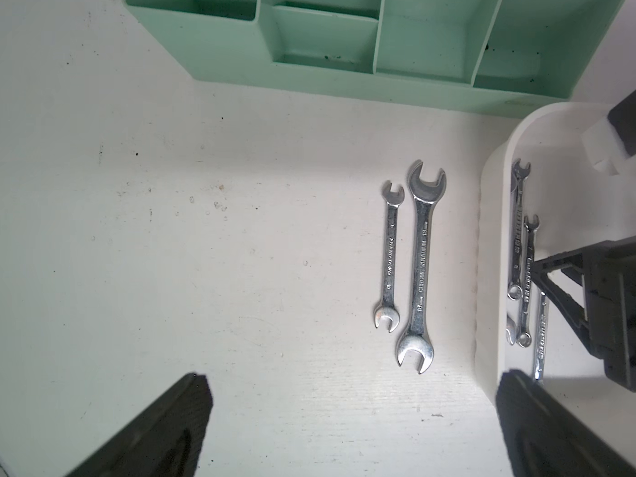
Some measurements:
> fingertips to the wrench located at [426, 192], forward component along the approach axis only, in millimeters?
Approximately 193 mm.
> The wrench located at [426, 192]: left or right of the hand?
Right.
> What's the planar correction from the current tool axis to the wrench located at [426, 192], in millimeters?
Right 63 mm; down 22 mm.
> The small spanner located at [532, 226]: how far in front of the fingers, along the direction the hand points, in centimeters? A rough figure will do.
Approximately 18 cm.
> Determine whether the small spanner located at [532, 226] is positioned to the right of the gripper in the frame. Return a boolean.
True
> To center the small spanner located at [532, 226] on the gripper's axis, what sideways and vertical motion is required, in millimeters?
Right 161 mm; down 50 mm.
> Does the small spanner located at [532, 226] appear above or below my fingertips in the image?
Above.
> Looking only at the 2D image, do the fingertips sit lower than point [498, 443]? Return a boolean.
False.
